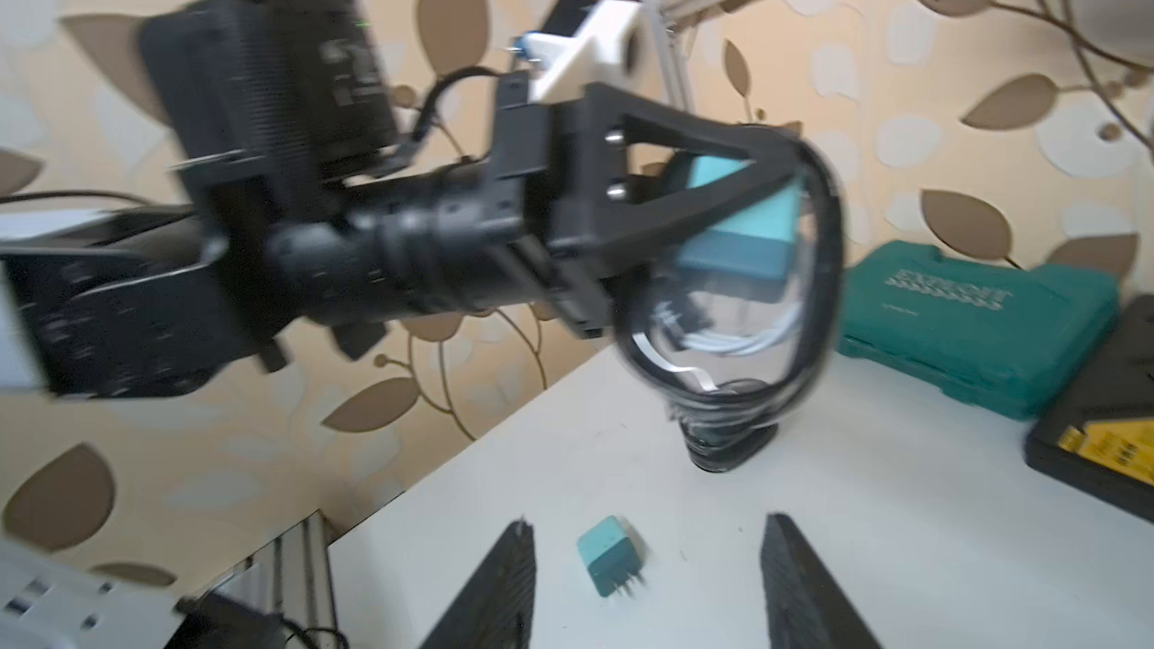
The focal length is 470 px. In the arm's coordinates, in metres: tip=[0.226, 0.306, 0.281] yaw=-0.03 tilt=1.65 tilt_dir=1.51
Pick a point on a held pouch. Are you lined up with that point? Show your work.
Held pouch: pixel (742, 307)
Spot straight below the gripper: below the picture
Offset right in the picture ~ 0.038 m
Offset up in the picture ~ 0.078 m
Picture right, in the arm's axes = (cos(yaw), sin(yaw)) = (cos(-0.03), sin(-0.03)) = (1.000, -0.030)
Picture up, in the arm's axes = (-sin(yaw), cos(yaw)) = (0.030, 1.000)
Move = offset right * picture right + offset up * picture up = 0.038 * (1.000, -0.030) + 0.078 * (0.030, 1.000) = (0.040, 0.077) m
New position = tip + move = (0.226, 0.306) + (0.040, 0.077) = (0.266, 0.383) m
Distance to move = sqrt(0.040**2 + 0.077**2) = 0.087 m
Lined up (within 0.02 m)? 0.087 >= 0.02, so no
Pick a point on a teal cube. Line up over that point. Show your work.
Teal cube: pixel (745, 224)
Spot straight below the gripper: below the picture
Offset right in the picture ~ 0.047 m
Offset up in the picture ~ 0.092 m
Picture right, in the arm's axes = (cos(yaw), sin(yaw)) = (cos(-0.03), sin(-0.03)) = (1.000, -0.030)
Picture up, in the arm's axes = (-sin(yaw), cos(yaw)) = (0.030, 1.000)
Move = offset right * picture right + offset up * picture up = 0.047 * (1.000, -0.030) + 0.092 * (0.030, 1.000) = (0.050, 0.091) m
New position = tip + move = (0.226, 0.306) + (0.050, 0.091) = (0.276, 0.397) m
Distance to move = sqrt(0.050**2 + 0.091**2) = 0.104 m
Lined up before moving (within 0.02 m)? 0.104 >= 0.02, so no
